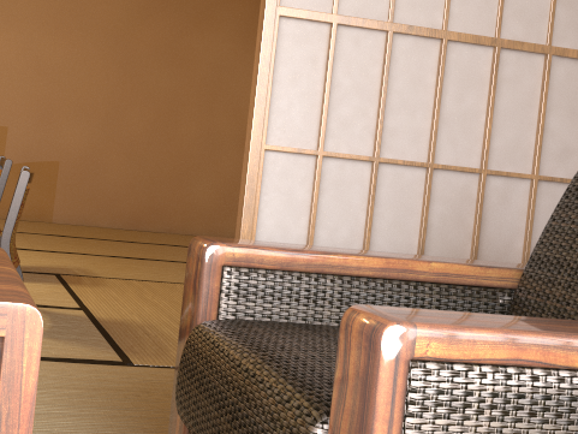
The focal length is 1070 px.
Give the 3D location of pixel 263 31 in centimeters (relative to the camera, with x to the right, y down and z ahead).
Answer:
(-5, -40, 226)

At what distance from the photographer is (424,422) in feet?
3.78

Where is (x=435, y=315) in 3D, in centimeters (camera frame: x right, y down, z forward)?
(16, 11, 122)

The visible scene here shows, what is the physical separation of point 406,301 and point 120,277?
3.53 metres

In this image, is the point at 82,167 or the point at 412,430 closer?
the point at 412,430

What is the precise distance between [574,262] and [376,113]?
73 cm

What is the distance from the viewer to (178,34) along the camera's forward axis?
819 centimetres

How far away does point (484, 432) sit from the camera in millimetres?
1176

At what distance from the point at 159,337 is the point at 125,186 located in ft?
14.7

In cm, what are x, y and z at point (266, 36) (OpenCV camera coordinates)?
(-5, -39, 227)

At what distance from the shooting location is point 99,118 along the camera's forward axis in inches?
317

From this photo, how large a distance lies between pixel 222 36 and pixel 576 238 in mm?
6645

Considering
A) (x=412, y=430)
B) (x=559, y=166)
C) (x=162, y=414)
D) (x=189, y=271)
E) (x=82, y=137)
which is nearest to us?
(x=412, y=430)

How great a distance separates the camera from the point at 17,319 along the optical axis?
44.5 inches

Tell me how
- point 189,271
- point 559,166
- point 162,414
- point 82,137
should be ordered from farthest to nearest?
point 82,137 > point 559,166 > point 162,414 > point 189,271

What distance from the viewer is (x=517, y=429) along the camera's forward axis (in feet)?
3.90

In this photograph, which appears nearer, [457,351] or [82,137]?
[457,351]

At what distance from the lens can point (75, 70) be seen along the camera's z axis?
26.1 ft

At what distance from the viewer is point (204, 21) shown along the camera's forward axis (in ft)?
27.1

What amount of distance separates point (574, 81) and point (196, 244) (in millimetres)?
2261

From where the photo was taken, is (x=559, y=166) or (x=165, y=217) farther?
(x=165, y=217)

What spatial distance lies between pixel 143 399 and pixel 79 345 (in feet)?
2.25

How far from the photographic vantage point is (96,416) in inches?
104
